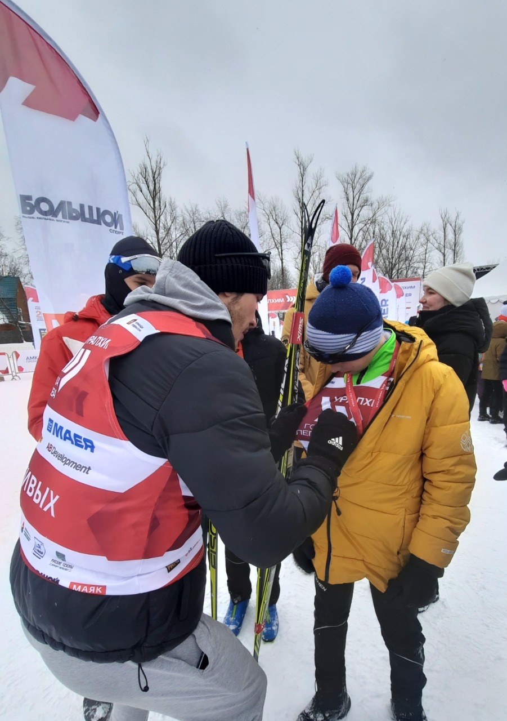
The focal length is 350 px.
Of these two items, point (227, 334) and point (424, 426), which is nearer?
point (227, 334)

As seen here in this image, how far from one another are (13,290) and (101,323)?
42949 mm

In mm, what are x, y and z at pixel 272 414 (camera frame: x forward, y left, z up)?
(2234, -122, -346)

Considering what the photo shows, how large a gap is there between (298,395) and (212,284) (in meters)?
1.18

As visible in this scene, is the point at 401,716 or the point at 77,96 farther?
the point at 77,96

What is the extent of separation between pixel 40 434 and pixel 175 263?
1517 millimetres

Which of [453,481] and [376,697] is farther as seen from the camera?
[376,697]

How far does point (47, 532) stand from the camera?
936mm

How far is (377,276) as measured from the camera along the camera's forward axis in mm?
8055

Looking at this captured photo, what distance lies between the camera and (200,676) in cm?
106

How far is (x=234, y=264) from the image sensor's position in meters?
1.42

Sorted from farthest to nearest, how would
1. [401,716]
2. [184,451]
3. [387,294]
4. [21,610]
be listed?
[387,294] → [401,716] → [21,610] → [184,451]

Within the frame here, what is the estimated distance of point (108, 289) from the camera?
7.72 feet

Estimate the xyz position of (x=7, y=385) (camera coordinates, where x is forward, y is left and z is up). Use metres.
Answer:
(12.24, 8.60, -0.87)

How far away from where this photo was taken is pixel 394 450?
1.51 meters

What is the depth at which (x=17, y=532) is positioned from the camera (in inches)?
140

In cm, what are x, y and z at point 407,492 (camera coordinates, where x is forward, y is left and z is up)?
(154, -68, -58)

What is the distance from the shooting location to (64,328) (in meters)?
2.12

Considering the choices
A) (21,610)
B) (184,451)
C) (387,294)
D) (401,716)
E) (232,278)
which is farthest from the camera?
(387,294)

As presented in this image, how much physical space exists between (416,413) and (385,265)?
107 ft

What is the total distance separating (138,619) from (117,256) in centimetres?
206

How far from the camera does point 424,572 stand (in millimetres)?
1466

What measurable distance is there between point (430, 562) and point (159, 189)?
58.8 ft
